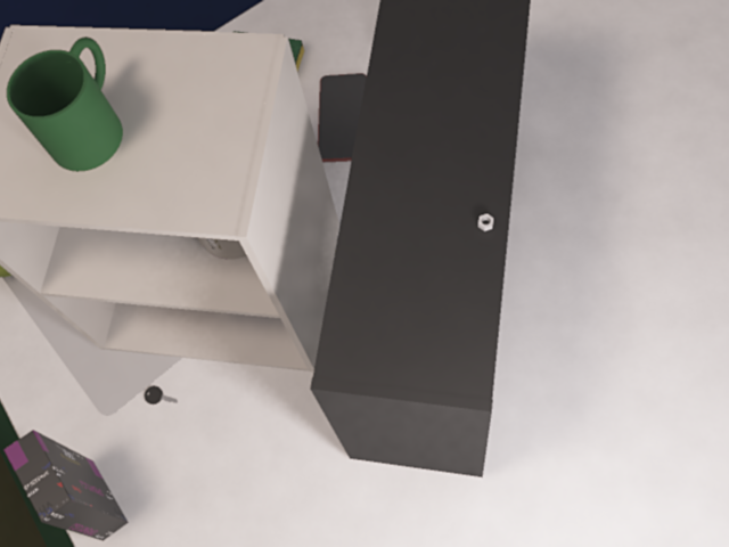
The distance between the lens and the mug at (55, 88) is 78.4 centimeters.
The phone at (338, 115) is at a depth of 125.9 centimeters.
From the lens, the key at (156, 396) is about 111.9 centimeters away.
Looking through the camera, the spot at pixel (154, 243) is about 98.0 centimeters away.
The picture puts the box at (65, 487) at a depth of 91.0 centimeters.
